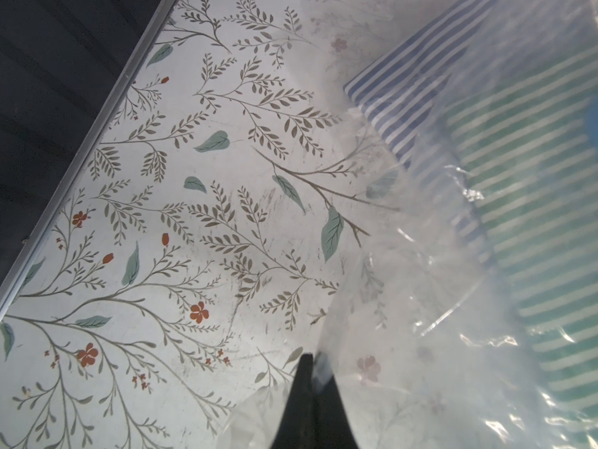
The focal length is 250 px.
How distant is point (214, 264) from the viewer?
0.204 m

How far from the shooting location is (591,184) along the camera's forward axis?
0.128 metres

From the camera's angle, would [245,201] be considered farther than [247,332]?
Yes

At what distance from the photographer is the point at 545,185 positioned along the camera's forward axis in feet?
0.444

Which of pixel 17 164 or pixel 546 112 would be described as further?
pixel 17 164

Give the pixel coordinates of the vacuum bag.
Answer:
(412, 303)

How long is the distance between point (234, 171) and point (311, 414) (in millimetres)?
188

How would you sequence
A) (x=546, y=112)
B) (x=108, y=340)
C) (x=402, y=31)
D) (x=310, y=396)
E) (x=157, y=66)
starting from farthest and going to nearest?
(x=157, y=66) → (x=402, y=31) → (x=108, y=340) → (x=546, y=112) → (x=310, y=396)

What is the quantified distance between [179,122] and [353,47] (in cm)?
17.6

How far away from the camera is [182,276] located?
20.6cm

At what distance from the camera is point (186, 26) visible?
270 mm

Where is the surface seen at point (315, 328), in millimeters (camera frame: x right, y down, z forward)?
(12, 70, 180)

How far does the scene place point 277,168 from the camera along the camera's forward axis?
215mm

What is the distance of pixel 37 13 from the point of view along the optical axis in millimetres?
249

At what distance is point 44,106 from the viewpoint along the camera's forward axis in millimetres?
271

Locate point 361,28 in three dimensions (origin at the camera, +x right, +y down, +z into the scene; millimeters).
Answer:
(60, -174, 235)

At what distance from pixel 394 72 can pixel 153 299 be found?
27.0cm

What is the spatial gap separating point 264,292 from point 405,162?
145mm
